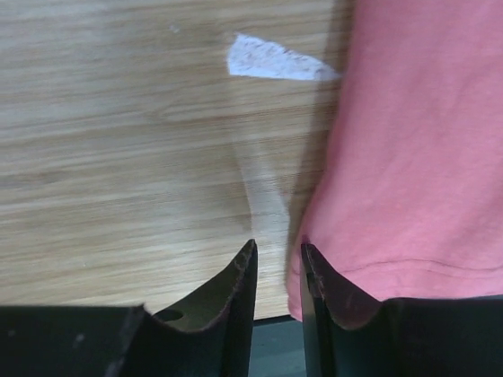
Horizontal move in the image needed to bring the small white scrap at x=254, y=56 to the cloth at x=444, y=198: right.
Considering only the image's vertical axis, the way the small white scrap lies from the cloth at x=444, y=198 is up.
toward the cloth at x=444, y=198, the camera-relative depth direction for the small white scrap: farther
